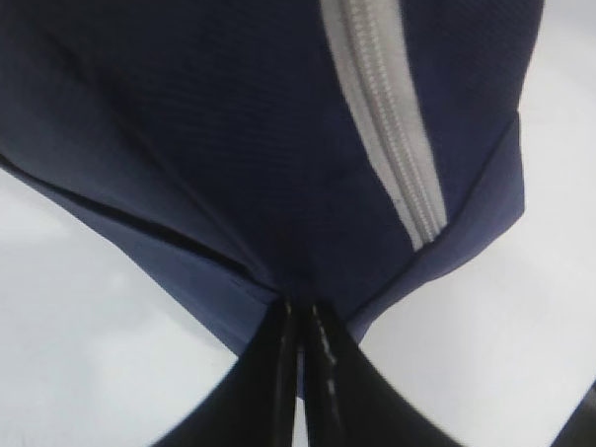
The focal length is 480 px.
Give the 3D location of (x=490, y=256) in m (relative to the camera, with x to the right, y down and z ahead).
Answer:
(0.111, 0.019, 0.284)

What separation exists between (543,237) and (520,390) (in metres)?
0.087

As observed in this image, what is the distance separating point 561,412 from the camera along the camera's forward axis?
0.268 meters

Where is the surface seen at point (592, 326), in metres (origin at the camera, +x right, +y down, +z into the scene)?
(0.163, 0.057, 0.276)

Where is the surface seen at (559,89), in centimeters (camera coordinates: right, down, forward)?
(16.3, -8.3, 30.4)

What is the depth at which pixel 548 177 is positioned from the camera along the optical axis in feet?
0.960

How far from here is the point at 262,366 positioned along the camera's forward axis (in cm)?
8.6

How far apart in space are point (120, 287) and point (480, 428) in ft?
0.703

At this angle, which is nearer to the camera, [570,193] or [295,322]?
[295,322]

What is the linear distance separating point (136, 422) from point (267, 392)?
0.742ft

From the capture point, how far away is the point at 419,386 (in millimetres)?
273

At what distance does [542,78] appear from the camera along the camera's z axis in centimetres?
30.6

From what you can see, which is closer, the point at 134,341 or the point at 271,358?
the point at 271,358

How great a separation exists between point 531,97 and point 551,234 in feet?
0.284

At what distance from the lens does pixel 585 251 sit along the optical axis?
0.283 metres

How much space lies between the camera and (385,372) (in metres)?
0.273

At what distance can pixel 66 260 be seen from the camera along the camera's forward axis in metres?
0.288

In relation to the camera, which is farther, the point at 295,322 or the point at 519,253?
the point at 519,253

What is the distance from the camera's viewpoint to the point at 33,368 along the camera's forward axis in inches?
10.97

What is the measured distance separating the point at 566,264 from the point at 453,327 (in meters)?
0.075

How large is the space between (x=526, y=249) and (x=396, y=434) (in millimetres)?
248
